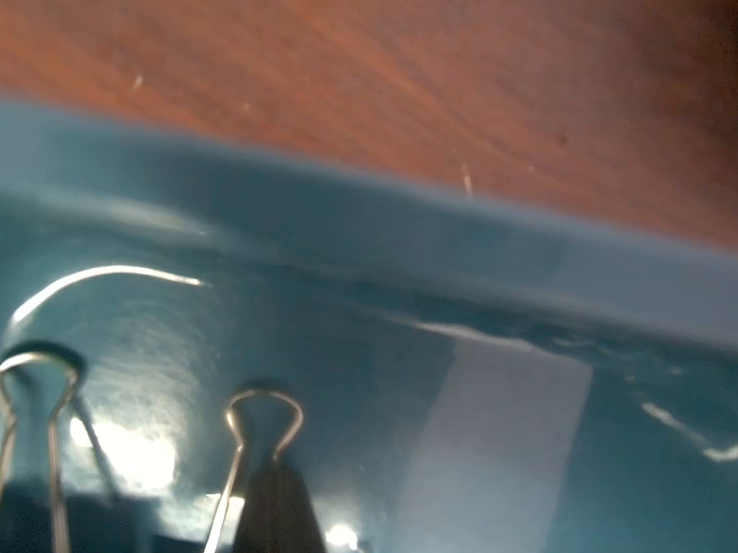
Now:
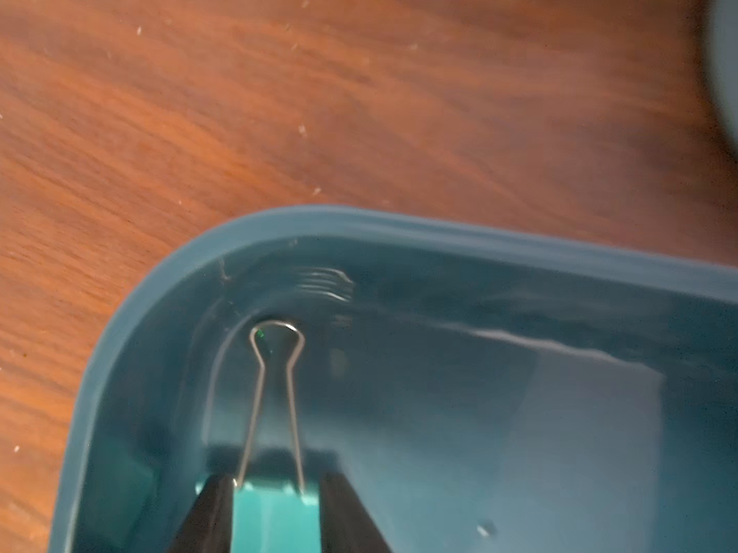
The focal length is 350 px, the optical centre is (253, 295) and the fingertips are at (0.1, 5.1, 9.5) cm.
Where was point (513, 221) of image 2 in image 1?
[433, 143]
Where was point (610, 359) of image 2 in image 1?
[535, 351]
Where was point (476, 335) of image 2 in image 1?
[371, 317]
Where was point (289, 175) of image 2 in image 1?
[92, 53]
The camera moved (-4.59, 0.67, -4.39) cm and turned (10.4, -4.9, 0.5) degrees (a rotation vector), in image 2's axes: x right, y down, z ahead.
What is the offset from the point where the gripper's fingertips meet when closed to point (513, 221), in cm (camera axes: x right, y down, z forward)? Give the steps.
In image 1: (433, 143)
Lens distortion: small
Corrected for the turn = (433, 143) rotated by (-10.4, 4.9, -0.5) degrees = (459, 207)
Shift in x = 459 − 513 = -54 px
Pixels from centre = 459 − 253 = 206 px
Depth = (focal length × move right − pixels from centre × move ahead) ÷ shift = (350 × (-4.59) − 206 × (-4.39)) ÷ (-54) = (-1606.5 − (-904.34)) ÷ (-54) = -702.16 ÷ (-54) = 13.0 cm
Right of the camera ≈ 9.6 cm
Down from the camera ≈ -2.6 cm
Offset = (right, down, depth) − fingertips = (9.6, -2.6, 13.0) − (0.1, 5.1, 9.5) = (9.5, -7.7, 3.5) cm
If I closed now, would that point be between the fingertips? no
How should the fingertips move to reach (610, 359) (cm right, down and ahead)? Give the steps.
In image 1: (535, 351)
Lens distortion: small
Corrected for the turn = (535, 351) rotated by (-10.4, 4.9, -0.5) degrees = (605, 423)
Shift in y = 423 − 359 = 64 px
Pixels from centre = 423 − 295 = 128 px
Depth = (focal length × move down − pixels from centre × move ahead) ÷ shift = (350 × 0.67 − 128 × (-4.39)) ÷ 64 = (234.5 − (-561.92)) ÷ 64 = 796.42 ÷ 64 = 12.4 cm
Right of the camera ≈ 12.6 cm
Down from the camera ≈ 2.1 cm
Offset = (right, down, depth) − fingertips = (12.6, 2.1, 12.4) − (0.1, 5.1, 9.5) = (12.5, -3.0, 2.9) cm
If I closed now, would that point be between the fingertips? no
